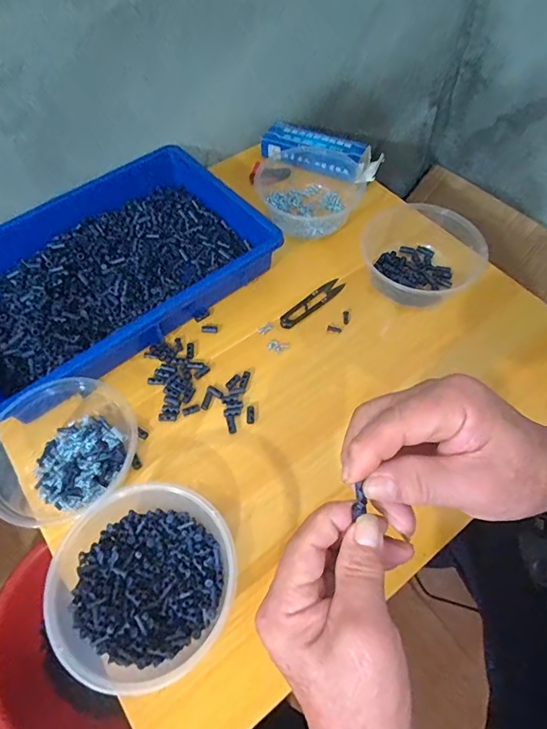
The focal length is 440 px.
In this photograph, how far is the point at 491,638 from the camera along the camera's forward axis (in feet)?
1.280

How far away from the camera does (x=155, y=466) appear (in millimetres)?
442

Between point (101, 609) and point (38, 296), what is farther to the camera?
point (38, 296)

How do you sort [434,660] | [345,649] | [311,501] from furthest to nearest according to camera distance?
1. [434,660]
2. [311,501]
3. [345,649]

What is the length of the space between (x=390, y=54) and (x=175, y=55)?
0.429 metres

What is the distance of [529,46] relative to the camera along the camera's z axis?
2.140 ft

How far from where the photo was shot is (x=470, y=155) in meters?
0.932

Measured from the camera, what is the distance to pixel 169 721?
13.61 inches

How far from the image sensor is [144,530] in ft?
1.295

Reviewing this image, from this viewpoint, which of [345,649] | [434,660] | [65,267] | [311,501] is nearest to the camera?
[345,649]

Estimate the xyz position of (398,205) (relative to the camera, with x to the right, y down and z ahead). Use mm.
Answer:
(170, -216, 602)

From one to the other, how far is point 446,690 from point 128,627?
0.670 meters

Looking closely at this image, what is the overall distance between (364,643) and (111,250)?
511mm

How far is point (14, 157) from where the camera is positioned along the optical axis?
0.508m

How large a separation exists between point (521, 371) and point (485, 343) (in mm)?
53

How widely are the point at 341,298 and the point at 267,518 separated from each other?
0.896ft

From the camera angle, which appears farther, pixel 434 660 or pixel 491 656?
pixel 434 660

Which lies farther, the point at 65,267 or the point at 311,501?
the point at 65,267

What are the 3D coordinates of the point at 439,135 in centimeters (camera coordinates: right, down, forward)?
(34.7, -47.9, 92.9)

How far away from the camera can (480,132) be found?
34.53 inches

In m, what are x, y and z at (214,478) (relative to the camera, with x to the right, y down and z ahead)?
(-0.058, 0.113, 0.440)

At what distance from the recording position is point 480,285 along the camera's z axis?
533 millimetres

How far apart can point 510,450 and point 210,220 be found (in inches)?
18.89
